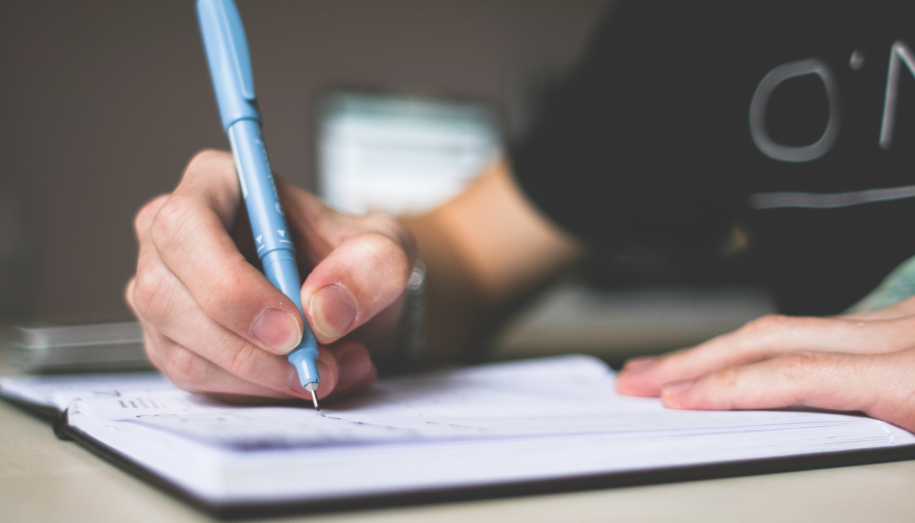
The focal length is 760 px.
> Which is nearer to the camera, would you say: the point at (857, 180) or the point at (267, 223)?
The point at (267, 223).
> What is the Euclidean distance between the point at (267, 223) and the pen barrel at (264, 207) in millimetres?
5mm.
> The point at (907, 403) to the point at (857, 180), how far in millimetres?
140mm.
> what depth is the pen barrel at (264, 207) at
Give it in millimetres.
222mm.
> How much distance separates the camera from the point at (907, 403) in millimetres?
198mm.
> How far off is the point at (880, 413) from whoever took this picture in millimetres?
202mm.
